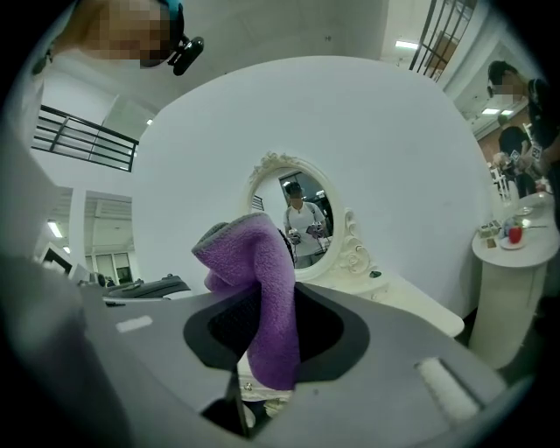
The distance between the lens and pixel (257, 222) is 10.9 cm.
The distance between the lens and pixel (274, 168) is 72.1 cm.
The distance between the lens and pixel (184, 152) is 96.5 cm.
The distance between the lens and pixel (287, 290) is 9.4 cm.
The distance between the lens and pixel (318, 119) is 64.8 cm.
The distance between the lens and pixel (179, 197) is 94.1 cm.
